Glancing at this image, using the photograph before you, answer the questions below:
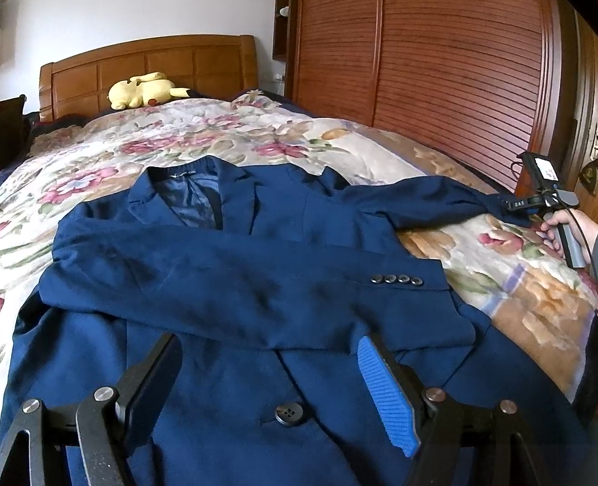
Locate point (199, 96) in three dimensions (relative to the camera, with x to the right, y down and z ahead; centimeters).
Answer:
(-53.3, -84.4, 135.7)

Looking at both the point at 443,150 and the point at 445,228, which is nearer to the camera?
the point at 445,228

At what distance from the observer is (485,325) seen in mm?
212

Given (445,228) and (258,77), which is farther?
(258,77)

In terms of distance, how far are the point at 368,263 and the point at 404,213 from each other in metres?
0.147

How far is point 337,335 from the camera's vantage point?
0.677ft

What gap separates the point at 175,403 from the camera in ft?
0.466

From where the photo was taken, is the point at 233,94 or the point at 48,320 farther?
the point at 233,94

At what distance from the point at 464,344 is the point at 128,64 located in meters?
1.896

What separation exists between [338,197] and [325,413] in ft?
0.999

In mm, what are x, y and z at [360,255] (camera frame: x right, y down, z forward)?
(67, 13, 299)

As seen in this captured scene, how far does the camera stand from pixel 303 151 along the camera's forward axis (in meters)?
0.660

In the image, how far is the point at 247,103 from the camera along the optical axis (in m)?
1.363

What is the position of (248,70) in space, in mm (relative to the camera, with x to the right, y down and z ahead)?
(-307, -1192, 1629)

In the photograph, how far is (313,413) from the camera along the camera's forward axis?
15.2cm

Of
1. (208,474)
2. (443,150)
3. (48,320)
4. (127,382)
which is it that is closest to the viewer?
(127,382)

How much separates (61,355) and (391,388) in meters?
0.233

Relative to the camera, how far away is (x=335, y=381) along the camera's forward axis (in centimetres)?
17.4

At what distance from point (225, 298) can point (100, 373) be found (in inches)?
4.80

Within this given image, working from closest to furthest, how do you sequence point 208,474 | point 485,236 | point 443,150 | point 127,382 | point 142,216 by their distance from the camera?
point 127,382
point 208,474
point 142,216
point 485,236
point 443,150

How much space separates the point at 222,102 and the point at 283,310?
4.704 ft

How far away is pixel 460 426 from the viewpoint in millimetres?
55

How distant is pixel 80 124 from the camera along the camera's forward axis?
1.014m
